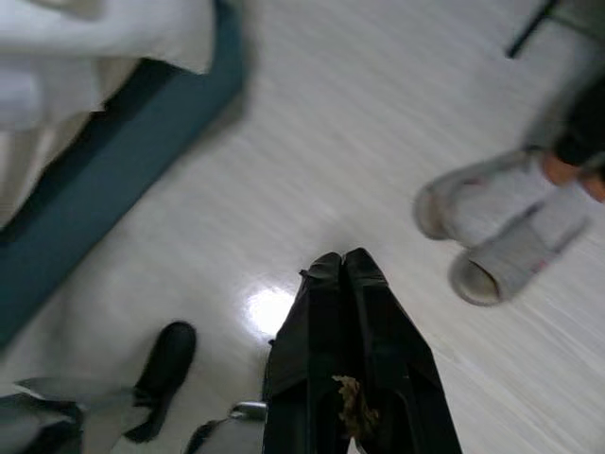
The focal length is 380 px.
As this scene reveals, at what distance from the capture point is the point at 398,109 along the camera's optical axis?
2.432ft

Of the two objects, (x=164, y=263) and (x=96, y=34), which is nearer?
(x=96, y=34)

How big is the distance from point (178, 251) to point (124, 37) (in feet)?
1.355

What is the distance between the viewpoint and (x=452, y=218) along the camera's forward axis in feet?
2.195

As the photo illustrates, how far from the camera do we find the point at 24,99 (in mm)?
337

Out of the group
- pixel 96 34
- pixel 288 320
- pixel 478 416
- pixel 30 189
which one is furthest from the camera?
pixel 478 416

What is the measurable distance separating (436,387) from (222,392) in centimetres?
63.3

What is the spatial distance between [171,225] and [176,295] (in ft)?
0.409

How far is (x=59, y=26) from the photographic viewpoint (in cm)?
29.1

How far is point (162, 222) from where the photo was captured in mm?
694

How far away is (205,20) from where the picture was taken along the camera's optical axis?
15.71 inches

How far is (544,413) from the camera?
2.020 ft

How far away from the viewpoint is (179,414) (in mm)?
622

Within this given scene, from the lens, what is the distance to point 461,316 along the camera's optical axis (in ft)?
2.115

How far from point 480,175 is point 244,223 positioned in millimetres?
417

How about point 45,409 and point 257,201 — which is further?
point 257,201

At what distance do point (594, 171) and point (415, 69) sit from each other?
1.217 ft

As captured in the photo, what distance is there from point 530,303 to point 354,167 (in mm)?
378

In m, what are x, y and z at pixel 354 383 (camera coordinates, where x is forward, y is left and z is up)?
(0.067, -0.009, -0.028)

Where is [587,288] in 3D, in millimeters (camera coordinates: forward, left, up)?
(651, -487, -111)

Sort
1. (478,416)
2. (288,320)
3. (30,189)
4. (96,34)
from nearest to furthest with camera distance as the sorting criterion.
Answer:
(288,320) < (96,34) < (30,189) < (478,416)

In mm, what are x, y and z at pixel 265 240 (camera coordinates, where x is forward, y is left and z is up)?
(678, 63, -31)

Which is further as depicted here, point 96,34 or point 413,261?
point 413,261
